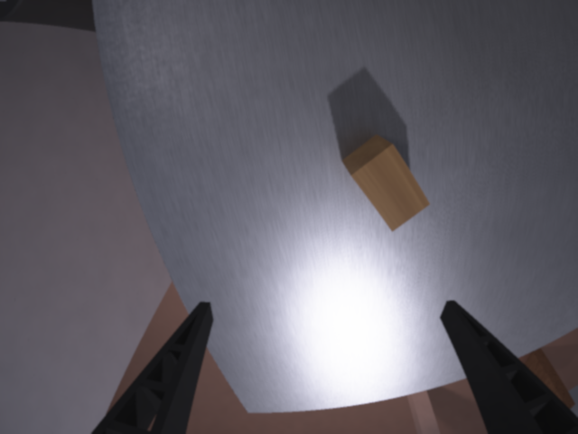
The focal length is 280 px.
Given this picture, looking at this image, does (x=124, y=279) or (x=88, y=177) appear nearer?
(x=88, y=177)

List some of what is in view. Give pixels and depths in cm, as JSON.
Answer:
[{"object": "block", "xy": [386, 181], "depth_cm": 17.7}]

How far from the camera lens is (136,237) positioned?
0.66m

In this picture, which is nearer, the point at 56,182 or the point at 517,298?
the point at 517,298

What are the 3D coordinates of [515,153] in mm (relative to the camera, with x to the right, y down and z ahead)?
(209, -59, 200)

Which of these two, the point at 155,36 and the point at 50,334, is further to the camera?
the point at 50,334

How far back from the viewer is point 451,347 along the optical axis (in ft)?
1.02

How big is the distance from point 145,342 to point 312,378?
168.5 cm

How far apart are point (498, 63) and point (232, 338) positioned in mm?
383

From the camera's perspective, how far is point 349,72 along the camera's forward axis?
0.598 ft

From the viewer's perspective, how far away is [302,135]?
20.3 cm

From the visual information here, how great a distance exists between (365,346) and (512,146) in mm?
266

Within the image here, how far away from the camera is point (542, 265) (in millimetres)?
254

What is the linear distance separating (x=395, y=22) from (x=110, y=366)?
702 millimetres

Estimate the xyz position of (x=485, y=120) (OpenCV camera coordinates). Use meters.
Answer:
(0.166, -0.081, 0.190)

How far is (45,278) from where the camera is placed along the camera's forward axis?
1.149 ft

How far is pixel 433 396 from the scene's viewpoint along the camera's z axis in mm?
1858

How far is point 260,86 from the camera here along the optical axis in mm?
188
